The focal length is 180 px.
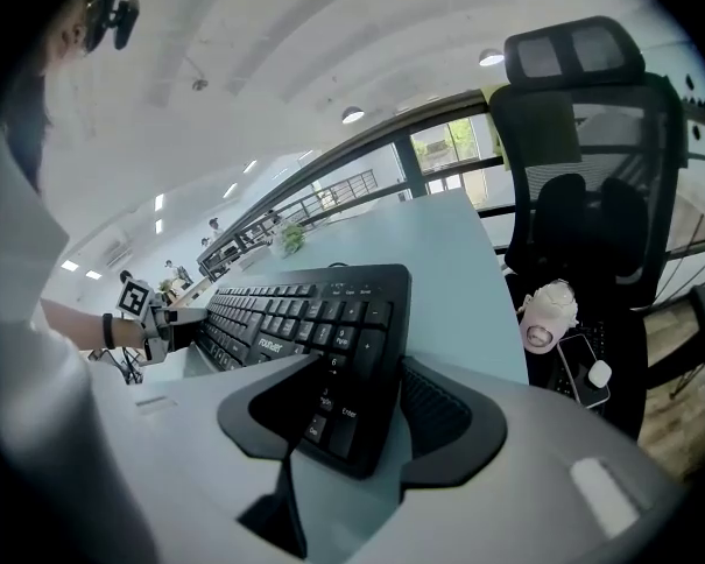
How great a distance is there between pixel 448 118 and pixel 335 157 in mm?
431

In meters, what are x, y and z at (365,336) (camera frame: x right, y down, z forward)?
(0.008, 0.034, 0.108)

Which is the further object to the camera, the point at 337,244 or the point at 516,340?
the point at 337,244

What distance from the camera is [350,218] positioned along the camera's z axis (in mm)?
595

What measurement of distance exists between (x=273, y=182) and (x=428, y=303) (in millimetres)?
6482

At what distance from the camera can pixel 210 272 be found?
2244 mm

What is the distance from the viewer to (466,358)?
0.10 m

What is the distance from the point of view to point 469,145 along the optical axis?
4118 millimetres

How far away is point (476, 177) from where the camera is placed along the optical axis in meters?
4.46

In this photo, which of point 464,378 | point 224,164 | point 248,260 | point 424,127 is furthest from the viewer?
point 224,164

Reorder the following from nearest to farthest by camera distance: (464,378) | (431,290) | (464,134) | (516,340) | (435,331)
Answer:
(464,378), (516,340), (435,331), (431,290), (464,134)

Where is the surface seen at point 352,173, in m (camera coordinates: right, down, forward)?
(-0.025, -3.797, 5.501)

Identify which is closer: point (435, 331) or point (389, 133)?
point (435, 331)

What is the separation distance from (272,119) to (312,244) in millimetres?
4280

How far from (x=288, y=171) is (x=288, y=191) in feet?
17.87

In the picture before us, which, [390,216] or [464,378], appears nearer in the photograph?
[464,378]

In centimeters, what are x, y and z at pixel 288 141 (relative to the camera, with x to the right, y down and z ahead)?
(-155.0, -328.2, 332.5)

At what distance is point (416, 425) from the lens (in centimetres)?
8.1

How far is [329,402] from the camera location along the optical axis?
9.8 centimetres

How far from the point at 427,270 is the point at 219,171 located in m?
3.90

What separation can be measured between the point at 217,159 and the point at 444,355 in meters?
4.00

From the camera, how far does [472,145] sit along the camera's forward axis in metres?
4.07

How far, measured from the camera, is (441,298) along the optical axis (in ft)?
0.51
